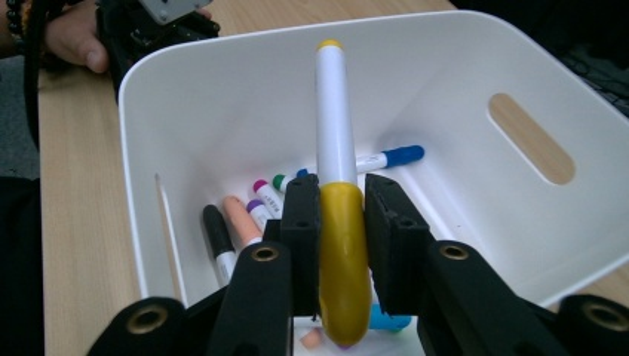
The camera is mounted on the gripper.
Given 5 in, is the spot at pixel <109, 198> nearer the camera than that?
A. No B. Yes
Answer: A
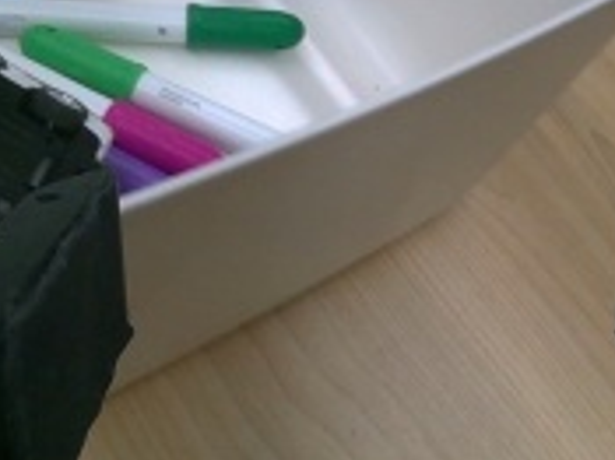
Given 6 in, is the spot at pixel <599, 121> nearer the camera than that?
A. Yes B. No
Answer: B
